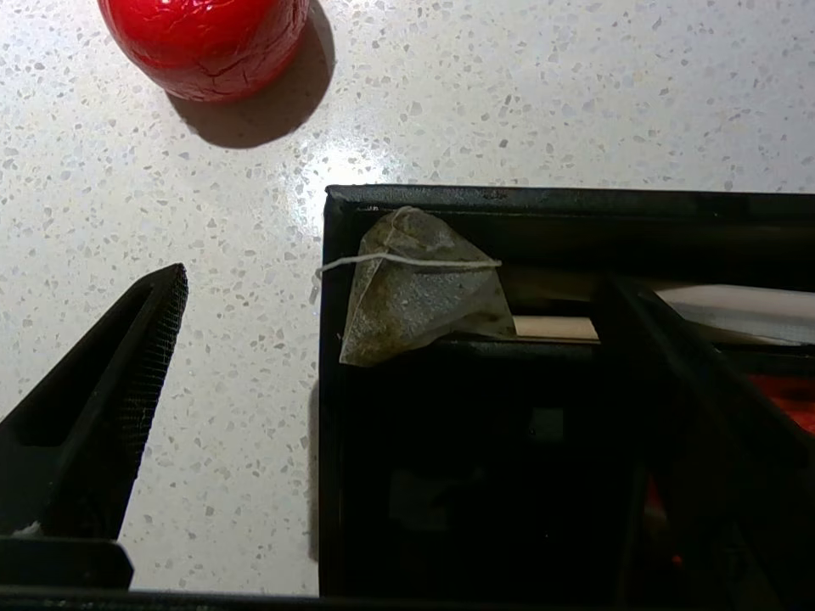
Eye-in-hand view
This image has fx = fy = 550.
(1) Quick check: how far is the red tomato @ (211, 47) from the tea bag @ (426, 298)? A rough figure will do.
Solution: 11 centimetres
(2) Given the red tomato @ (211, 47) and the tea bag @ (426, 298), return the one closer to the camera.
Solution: the tea bag
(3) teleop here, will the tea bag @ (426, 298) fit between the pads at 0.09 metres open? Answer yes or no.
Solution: yes
